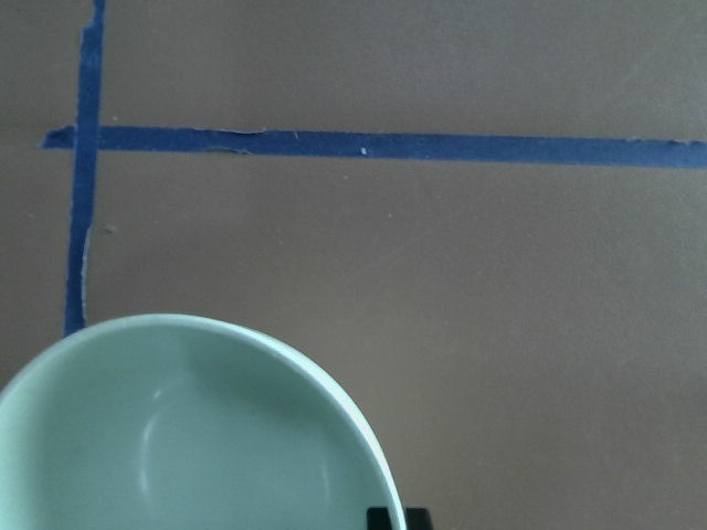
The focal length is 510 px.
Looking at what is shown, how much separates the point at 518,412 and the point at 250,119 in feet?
0.503

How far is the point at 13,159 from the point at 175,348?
0.110 metres

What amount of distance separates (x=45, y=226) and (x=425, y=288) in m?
0.156

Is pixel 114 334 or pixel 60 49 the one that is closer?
pixel 114 334

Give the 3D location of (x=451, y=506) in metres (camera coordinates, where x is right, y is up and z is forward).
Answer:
(0.036, -0.092, 0.193)

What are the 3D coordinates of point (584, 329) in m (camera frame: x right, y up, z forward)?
(0.086, -0.025, 0.191)

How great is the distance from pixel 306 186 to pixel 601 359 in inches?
5.10

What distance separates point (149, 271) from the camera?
20.4 centimetres

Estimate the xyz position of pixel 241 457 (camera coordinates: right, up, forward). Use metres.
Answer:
(-0.042, -0.071, 0.188)

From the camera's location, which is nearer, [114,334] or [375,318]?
[114,334]

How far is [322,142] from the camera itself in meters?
0.200

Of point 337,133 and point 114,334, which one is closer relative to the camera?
point 114,334

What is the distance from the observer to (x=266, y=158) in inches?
7.94

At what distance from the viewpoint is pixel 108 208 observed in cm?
20.6

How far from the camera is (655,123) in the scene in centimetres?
19.1

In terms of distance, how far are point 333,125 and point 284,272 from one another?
6.1 cm

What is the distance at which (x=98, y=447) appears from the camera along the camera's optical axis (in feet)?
0.595

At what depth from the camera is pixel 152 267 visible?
20.4 centimetres

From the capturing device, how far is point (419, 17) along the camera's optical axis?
0.198 meters

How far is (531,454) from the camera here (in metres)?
0.192

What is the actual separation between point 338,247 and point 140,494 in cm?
11.6
